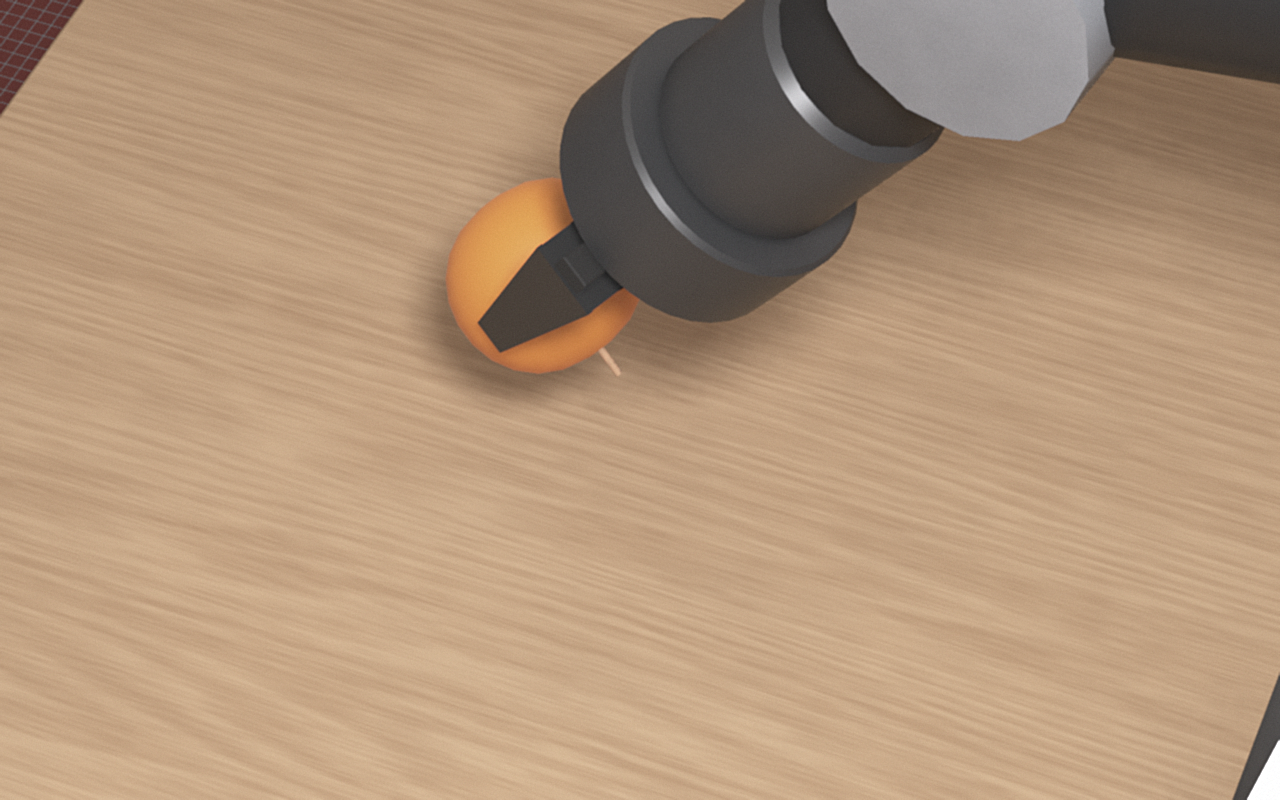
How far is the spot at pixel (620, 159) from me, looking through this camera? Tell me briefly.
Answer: Approximately 777 mm.
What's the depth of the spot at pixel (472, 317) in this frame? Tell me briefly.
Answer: Depth: 860 mm.
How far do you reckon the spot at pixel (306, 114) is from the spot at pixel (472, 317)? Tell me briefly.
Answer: Just about 212 mm.
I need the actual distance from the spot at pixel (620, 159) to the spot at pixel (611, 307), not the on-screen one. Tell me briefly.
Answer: I'd say 90 mm.
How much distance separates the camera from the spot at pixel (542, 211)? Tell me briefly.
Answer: 853 mm, roughly.
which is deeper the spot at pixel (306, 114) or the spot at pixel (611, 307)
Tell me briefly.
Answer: The spot at pixel (306, 114) is deeper.
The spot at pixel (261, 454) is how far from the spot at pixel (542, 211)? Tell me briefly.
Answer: 152 mm or so.
